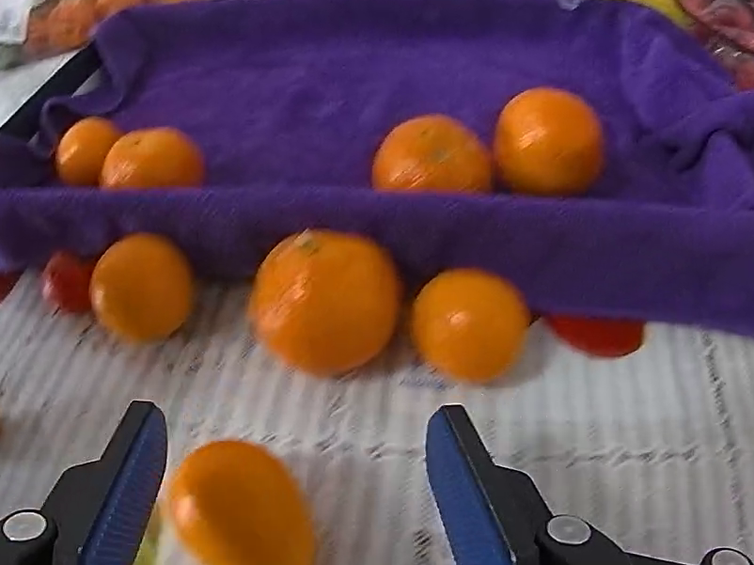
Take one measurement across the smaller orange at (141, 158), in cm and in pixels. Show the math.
Real span ≈ 3.9 cm
Opposite edges: (104, 158), (202, 158)
Apparent span = 202 − 104 = 98 px
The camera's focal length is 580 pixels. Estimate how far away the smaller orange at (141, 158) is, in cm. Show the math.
Depth = focal length × real span ÷ apparent span = 580 × 3.9 ÷ 98 = 23.1 cm
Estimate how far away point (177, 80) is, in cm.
32.7
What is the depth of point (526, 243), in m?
0.165
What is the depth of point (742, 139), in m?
0.176
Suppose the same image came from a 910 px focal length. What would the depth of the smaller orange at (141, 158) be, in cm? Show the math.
Depth = focal length × real span ÷ apparent span = 910 × 3.9 ÷ 98 = 36.2 cm
